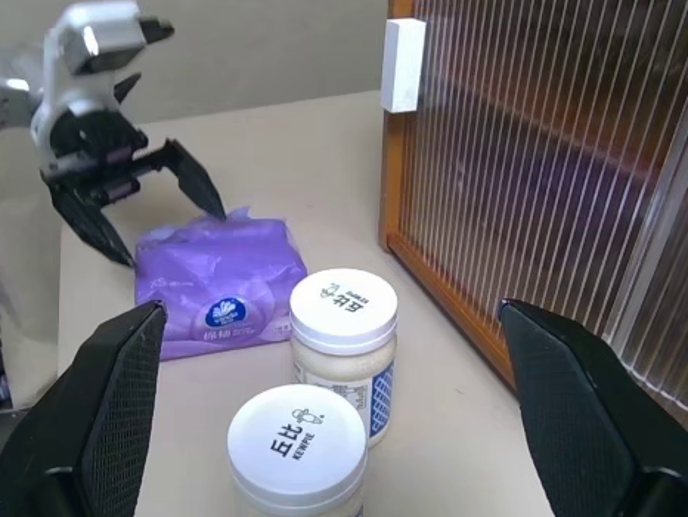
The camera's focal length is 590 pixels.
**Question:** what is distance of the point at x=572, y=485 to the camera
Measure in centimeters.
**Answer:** approx. 8.3 centimeters

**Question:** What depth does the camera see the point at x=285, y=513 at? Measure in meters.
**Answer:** approx. 0.184 meters

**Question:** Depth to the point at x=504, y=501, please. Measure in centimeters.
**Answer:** approx. 27.8 centimeters

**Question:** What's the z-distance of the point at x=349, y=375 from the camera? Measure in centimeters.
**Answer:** approx. 25.8 centimeters

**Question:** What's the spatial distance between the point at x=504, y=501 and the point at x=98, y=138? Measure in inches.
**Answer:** approx. 12.2 inches

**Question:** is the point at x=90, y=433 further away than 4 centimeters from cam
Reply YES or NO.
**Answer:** YES

